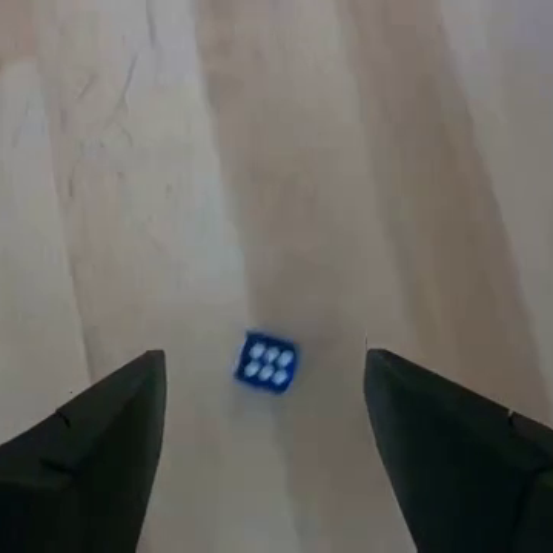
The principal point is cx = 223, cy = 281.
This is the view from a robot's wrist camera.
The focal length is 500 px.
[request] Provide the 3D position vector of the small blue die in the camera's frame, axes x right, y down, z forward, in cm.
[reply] (1.1, 2.3, 13.5)
